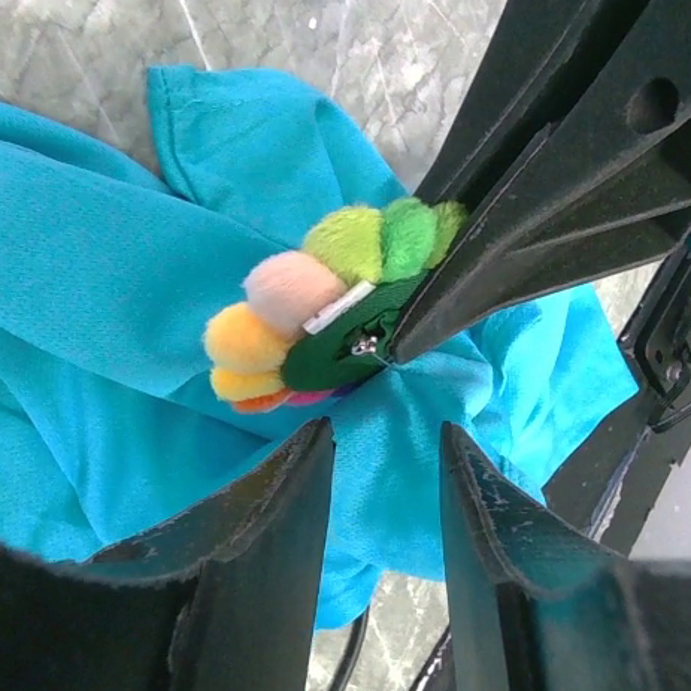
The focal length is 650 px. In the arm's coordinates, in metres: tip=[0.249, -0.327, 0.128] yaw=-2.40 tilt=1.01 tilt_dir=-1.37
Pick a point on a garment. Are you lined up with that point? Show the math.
Garment: at (11, 273)
Spot straight below the gripper: (200, 387)
Error right in the picture ≈ -0.067 m
Error up in the picture ≈ 0.037 m
Picture right, in the arm's axes = (cos(yaw), sin(yaw)) = (cos(-2.40), sin(-2.40)) = (-0.737, -0.675)
Picture up, in the arm's axes = (-sin(yaw), cos(yaw)) = (0.675, -0.737)
Move = error right × picture right + error up × picture up = -0.067 × (-0.737, -0.675) + 0.037 × (0.675, -0.737) = (0.074, 0.018) m
Goal = tip + move = (0.249, -0.327) + (0.074, 0.018) = (0.323, -0.309) m
Length of the move = √(0.074² + 0.018²) = 0.076 m
Lined up (within 0.02 m)? 0.076 ≥ 0.02, so no
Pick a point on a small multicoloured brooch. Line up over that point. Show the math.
Small multicoloured brooch: at (293, 341)
Spot straight below the gripper: (200, 387)
Error right in the picture ≈ -0.026 m (as if seen from straight overhead; perspective puts the point's pixel right of the landing spot)
Error up in the picture ≈ 0.023 m
Picture right, in the arm's axes = (cos(yaw), sin(yaw)) = (cos(-2.40), sin(-2.40)) = (-0.737, -0.675)
Picture up, in the arm's axes = (-sin(yaw), cos(yaw)) = (0.675, -0.737)
Move = error right × picture right + error up × picture up = -0.026 × (-0.737, -0.675) + 0.023 × (0.675, -0.737) = (0.035, 0.001) m
Goal = tip + move = (0.249, -0.327) + (0.035, 0.001) = (0.284, -0.326) m
Length of the move = √(0.035² + 0.001²) = 0.035 m
Lined up before moving (within 0.02 m)? 0.035 ≥ 0.02, so no
